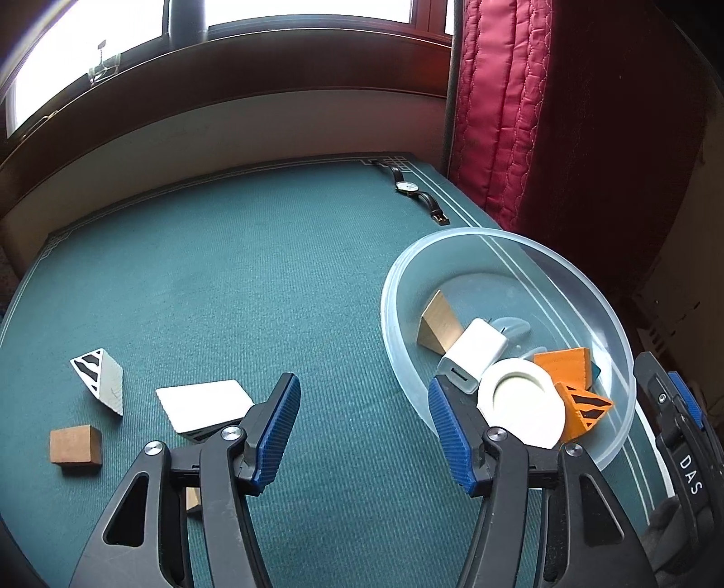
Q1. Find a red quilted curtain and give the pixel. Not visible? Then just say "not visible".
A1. column 520, row 113

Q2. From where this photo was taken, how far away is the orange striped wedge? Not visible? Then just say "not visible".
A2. about 0.130m

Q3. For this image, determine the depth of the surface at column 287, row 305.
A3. about 0.212m

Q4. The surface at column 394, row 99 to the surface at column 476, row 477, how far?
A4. about 0.528m

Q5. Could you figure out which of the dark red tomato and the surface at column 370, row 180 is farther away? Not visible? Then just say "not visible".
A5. not visible

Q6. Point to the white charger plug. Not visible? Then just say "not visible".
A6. column 473, row 355

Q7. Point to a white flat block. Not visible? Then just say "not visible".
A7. column 203, row 402

